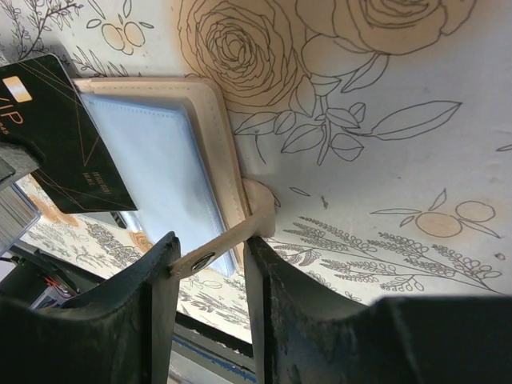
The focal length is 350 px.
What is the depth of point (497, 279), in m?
0.104
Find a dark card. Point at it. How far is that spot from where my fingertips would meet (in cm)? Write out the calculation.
Where the fingertips would meet: at (211, 238), depth ≈ 14.9 cm
Dark card: at (22, 94), depth ≈ 15.0 cm
Forward = object depth − fingertip depth = 15.0 − 14.9 = 0.1 cm
Right of the fingertips ≈ -8.2 cm
Down from the fingertips ≈ -6.3 cm
Straight-line distance = √(forward² + right² + down²) = √(0.1² + (-8.2)² + (-6.3)²) = 10.3 cm
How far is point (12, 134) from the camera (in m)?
0.168
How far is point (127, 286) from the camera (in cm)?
8.8
